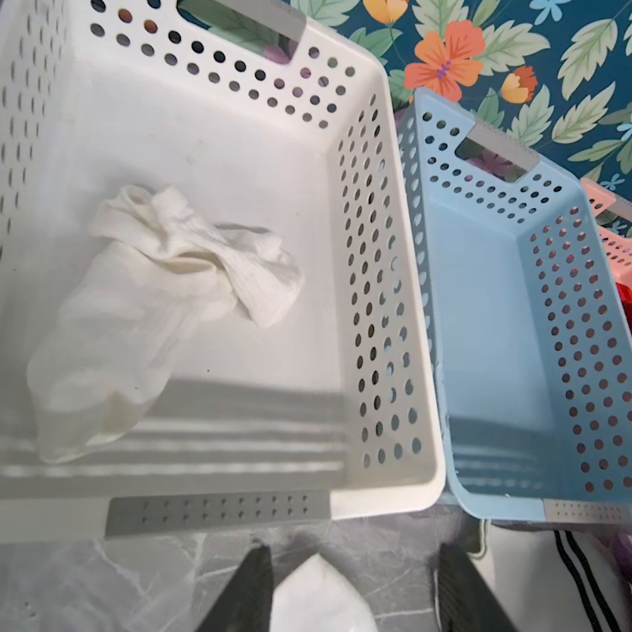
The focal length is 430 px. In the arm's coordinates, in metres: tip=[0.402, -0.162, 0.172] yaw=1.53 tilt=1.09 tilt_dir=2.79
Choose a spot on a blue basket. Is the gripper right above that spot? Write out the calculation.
Blue basket: at (554, 443)
Where the gripper would land: (203, 584)
Error right in the image ≈ 0.283 m
Error up in the image ≈ 0.105 m
Image right, in the arm's axes = (cos(yaw), sin(yaw)) = (cos(1.53), sin(1.53)) = (0.041, 0.999)
Image up, in the arm's axes = (-sin(yaw), cos(yaw)) = (-0.999, 0.041)
Move = error right × image right + error up × image up = 0.283 × (0.041, 0.999) + 0.105 × (-0.999, 0.041) = (-0.093, 0.287) m
Goal = tip + move = (0.402, -0.162) + (-0.093, 0.287) = (0.309, 0.125) m
Length of the move = √((-0.093)² + 0.287²) = 0.302 m
Lined up (within 0.02 m)? 0.302 ≥ 0.02, so no
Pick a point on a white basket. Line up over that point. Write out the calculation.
White basket: at (288, 427)
Where the gripper would land: (203, 584)
Error right in the image ≈ 0.034 m
Error up in the image ≈ 0.078 m
Image right, in the arm's axes = (cos(yaw), sin(yaw)) = (cos(1.53), sin(1.53)) = (0.041, 0.999)
Image up, in the arm's axes = (-sin(yaw), cos(yaw)) = (-0.999, 0.041)
Move = error right × image right + error up × image up = 0.034 × (0.041, 0.999) + 0.078 × (-0.999, 0.041) = (-0.077, 0.037) m
Goal = tip + move = (0.402, -0.162) + (-0.077, 0.037) = (0.325, -0.125) m
Length of the move = √((-0.077)² + 0.037²) = 0.085 m
Lined up already (within 0.02 m)? 0.085 ≥ 0.02, so no
